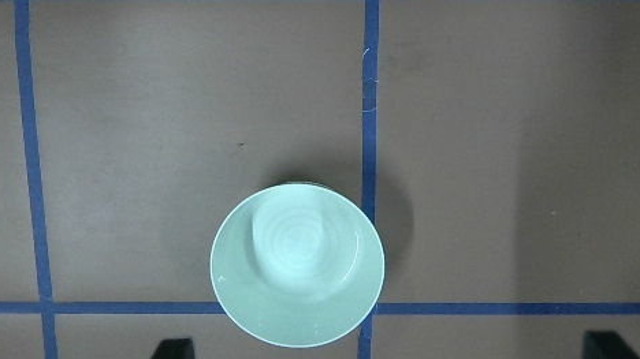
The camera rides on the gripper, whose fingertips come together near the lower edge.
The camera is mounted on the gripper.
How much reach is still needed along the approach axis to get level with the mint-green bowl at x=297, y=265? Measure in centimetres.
31.3 cm.
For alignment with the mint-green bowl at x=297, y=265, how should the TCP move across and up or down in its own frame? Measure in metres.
Left 0.044 m, down 0.088 m.
